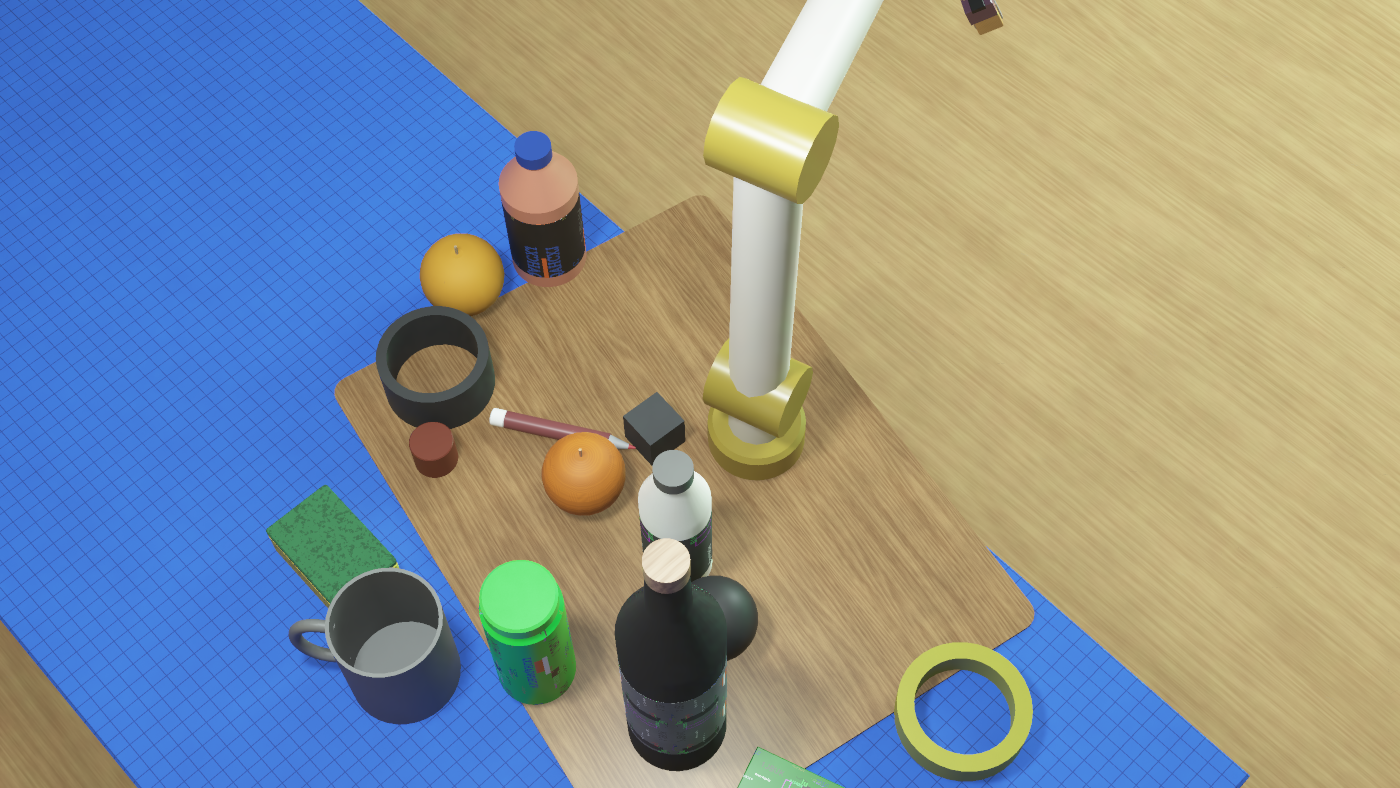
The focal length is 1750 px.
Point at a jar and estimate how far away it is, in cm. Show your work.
Position in the image: (527, 632)
Edges: (488, 642), (567, 622)
Size in pixels = sqrt((567 - 488)**2 + (642 - 622)**2) = 81 px
Real size ~ 5.8 cm
Distance = focal length * real size / size in pixels = 1750 * 5.8 / 81 = 125.3 cm
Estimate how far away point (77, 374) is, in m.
1.507
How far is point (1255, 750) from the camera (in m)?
2.282
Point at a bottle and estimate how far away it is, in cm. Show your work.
Position in the image: (678, 509)
Edges: (639, 516), (711, 516)
Size in pixels = 711 - 639 = 72 px
Real size ~ 5.3 cm
Distance = focal length * real size / size in pixels = 1750 * 5.3 / 72 = 128.8 cm
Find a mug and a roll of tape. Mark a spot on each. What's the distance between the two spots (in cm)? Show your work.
Mug: pixel (386, 641), depth ~ 137.8 cm
Roll of tape: pixel (425, 335), depth ~ 149.7 cm
Difference across the image ~ 24.5 cm
Depth difference = 149.7 - 137.8 = 11.9 cm
Distance = sqrt(difference across the image**2 + depth difference**2) = sqrt(24.5**2 + 11.9**2) = 27.2 cm
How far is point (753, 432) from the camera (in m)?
1.406
